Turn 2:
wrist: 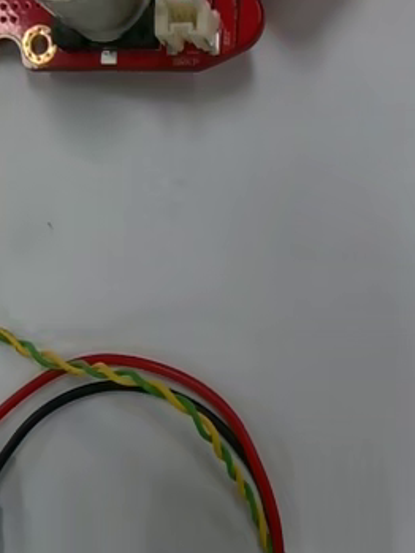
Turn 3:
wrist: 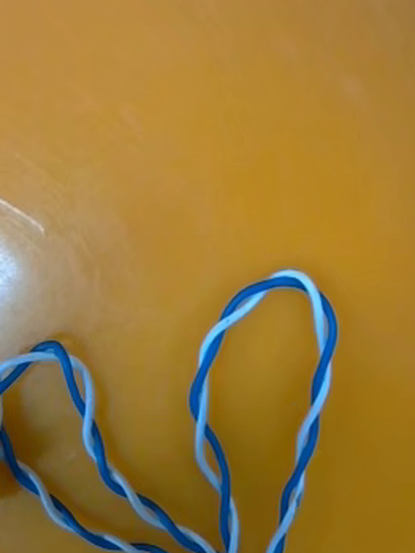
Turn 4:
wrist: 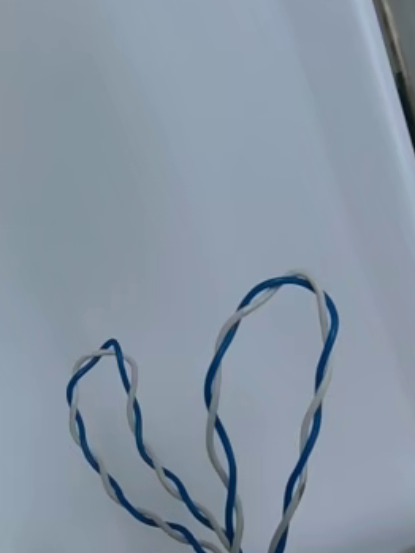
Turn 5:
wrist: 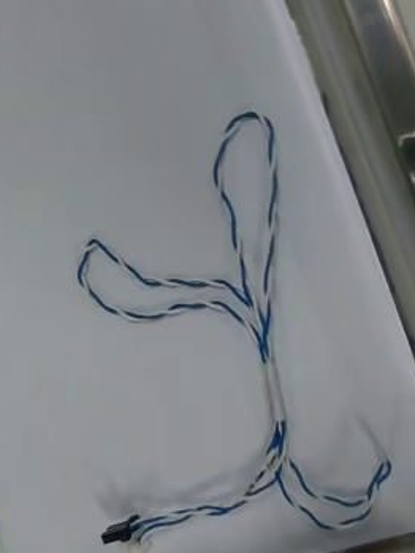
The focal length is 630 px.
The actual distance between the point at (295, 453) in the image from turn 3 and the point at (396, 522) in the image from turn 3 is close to 1.8cm.
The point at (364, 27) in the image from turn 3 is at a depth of 7.1cm.
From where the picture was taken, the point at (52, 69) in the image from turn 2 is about 10.9cm away.
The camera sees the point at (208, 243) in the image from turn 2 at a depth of 11.2cm.
